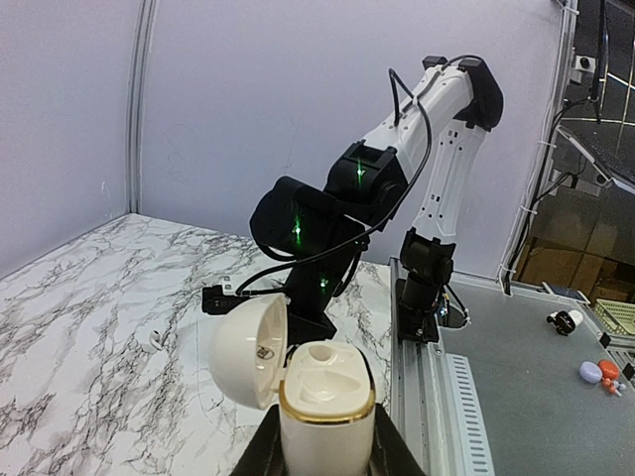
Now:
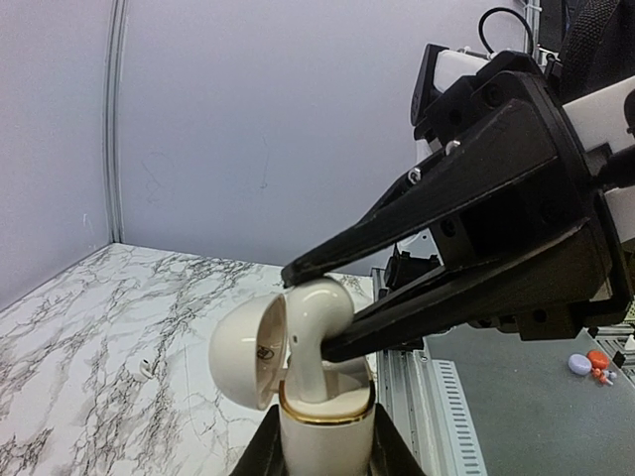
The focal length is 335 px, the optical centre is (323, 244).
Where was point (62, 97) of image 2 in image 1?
[88, 63]
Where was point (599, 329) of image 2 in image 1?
[611, 339]
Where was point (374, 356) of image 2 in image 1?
[389, 344]
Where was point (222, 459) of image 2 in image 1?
[228, 438]
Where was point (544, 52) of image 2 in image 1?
[579, 55]
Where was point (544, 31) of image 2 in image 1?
[580, 38]
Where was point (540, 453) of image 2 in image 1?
[547, 457]
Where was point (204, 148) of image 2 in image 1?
[230, 123]
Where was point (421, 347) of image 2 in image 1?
[435, 340]
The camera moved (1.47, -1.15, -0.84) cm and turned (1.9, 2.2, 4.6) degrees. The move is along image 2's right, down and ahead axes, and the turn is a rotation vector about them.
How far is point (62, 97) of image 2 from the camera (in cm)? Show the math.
In image 1: (88, 63)
Lens distortion: too large to triangulate
Estimated depth ~ 55.7 cm
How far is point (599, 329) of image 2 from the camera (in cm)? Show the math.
In image 1: (611, 339)
Lens distortion: too large to triangulate
Estimated depth ~ 55.5 cm
